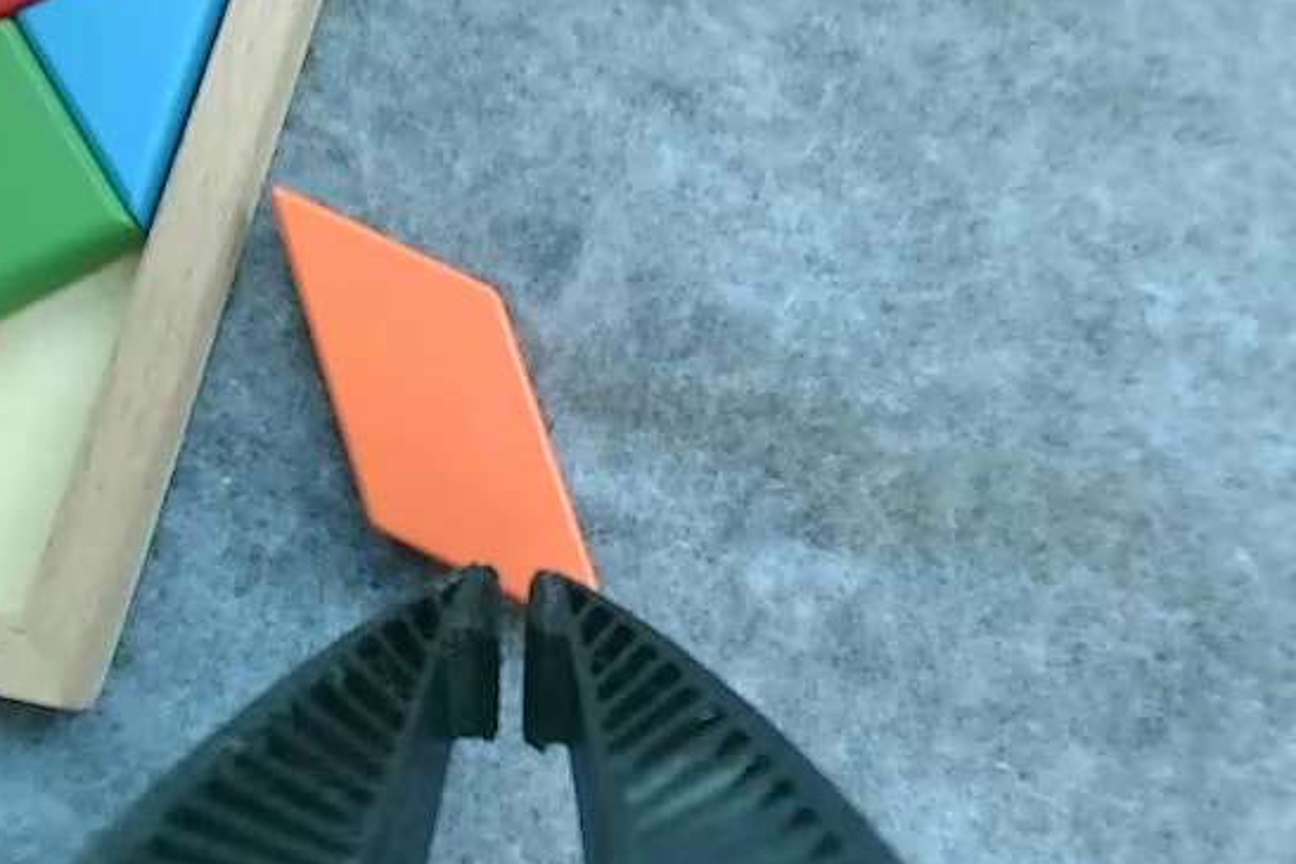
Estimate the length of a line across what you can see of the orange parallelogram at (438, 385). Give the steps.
True span ≈ 2.5 cm
Opposite edges: (336, 420), (523, 357)
Span in the image = √((523 − 336)² + (420 − 357)²) = 197 px
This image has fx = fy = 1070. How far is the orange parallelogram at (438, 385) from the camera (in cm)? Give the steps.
Depth = focal length × true span / span in the image = 1070 × 2.5 / 197 = 13.6 cm
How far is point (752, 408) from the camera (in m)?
0.152
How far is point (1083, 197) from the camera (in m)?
0.166
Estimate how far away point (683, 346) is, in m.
0.153
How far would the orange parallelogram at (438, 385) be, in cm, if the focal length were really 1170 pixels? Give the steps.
Depth = focal length × true span / span in the image = 1170 × 2.5 / 197 = 14.8 cm
